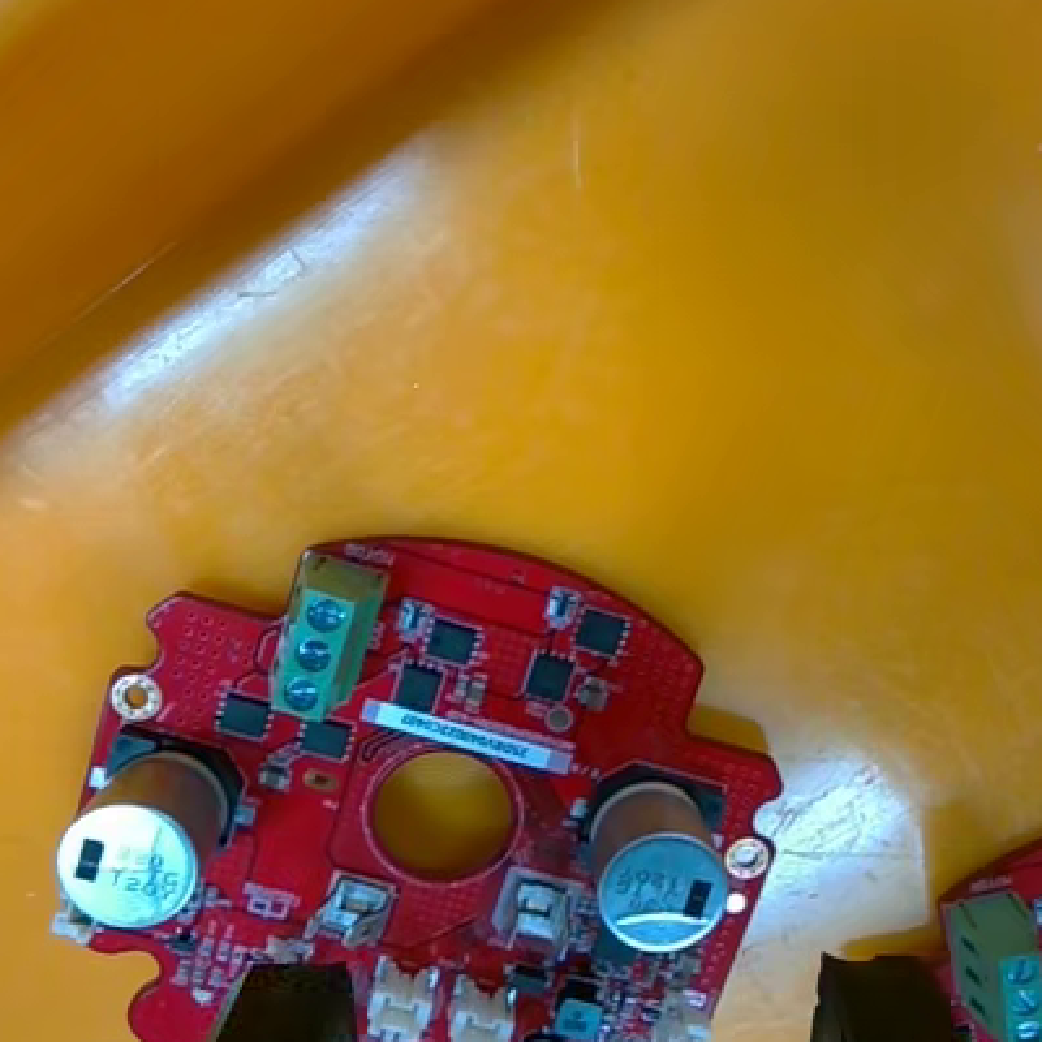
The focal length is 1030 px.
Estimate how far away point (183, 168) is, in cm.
11.7
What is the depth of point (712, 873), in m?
0.123
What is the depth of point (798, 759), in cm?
14.3
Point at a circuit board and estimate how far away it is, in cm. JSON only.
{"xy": [280, 746], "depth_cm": 13.3}
